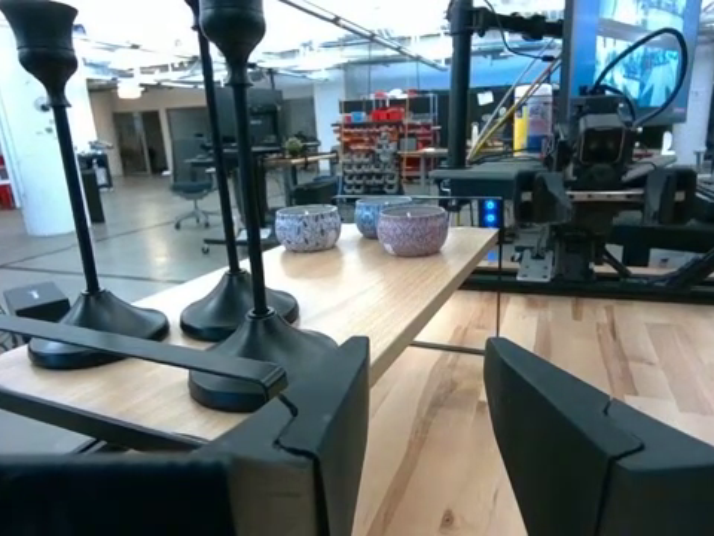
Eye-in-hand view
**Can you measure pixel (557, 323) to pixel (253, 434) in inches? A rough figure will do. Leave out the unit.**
26

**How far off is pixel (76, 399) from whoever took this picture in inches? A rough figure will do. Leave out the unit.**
10

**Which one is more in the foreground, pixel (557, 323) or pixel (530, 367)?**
pixel (530, 367)

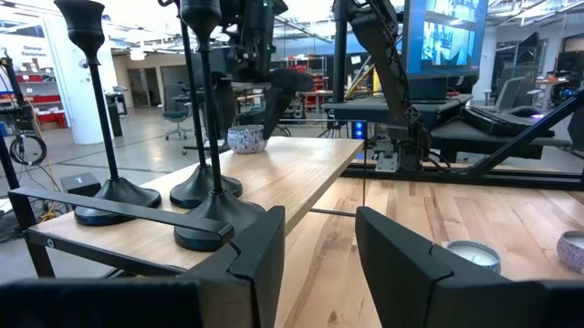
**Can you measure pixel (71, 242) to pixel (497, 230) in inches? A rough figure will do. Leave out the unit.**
25

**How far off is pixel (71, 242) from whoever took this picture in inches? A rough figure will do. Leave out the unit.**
10

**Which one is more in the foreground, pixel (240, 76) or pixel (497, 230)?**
pixel (240, 76)

